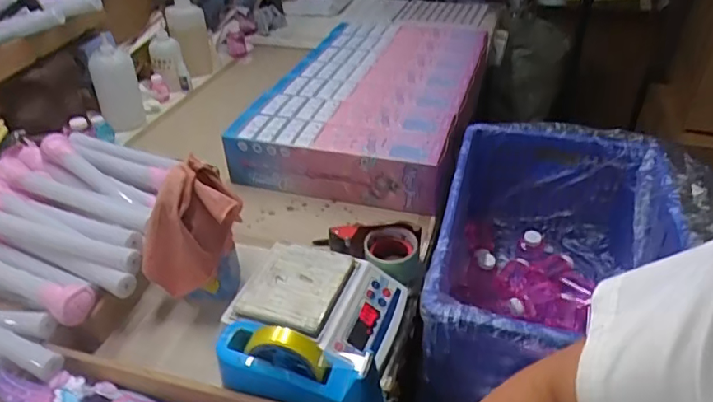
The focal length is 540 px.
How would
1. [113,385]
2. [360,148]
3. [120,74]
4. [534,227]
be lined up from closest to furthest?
[113,385], [360,148], [534,227], [120,74]

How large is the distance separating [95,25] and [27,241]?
2.295 ft

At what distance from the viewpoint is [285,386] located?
24.94 inches

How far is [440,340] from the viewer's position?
0.679 metres

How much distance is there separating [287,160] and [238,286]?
28.8cm

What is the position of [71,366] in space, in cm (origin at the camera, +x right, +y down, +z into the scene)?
(-37.2, 21.6, 70.6)

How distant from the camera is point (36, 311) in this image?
0.757 m

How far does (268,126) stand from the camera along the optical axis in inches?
42.22

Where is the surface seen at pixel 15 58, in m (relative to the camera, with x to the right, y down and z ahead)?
(-0.699, -0.291, 1.109)

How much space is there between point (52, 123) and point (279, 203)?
1.971ft

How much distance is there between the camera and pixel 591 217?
3.598ft

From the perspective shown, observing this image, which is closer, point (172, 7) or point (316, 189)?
point (316, 189)

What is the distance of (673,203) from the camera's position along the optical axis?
85.7 centimetres

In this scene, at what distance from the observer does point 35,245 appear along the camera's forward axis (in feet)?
2.698

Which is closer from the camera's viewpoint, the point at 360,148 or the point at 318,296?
the point at 318,296

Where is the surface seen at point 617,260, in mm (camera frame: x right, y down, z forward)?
(516, 118, 1071)

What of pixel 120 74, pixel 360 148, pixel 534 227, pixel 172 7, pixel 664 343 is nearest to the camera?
pixel 664 343

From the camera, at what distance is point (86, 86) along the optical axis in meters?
1.333

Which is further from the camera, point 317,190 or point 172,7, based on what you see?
point 172,7

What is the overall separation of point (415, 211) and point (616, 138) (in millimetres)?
410

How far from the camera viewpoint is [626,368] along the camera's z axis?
27.9cm

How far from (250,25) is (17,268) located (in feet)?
4.179

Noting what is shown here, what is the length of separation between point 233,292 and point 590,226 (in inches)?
28.31
